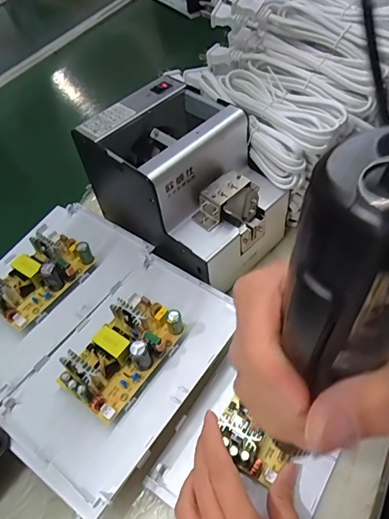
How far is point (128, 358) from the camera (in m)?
0.309
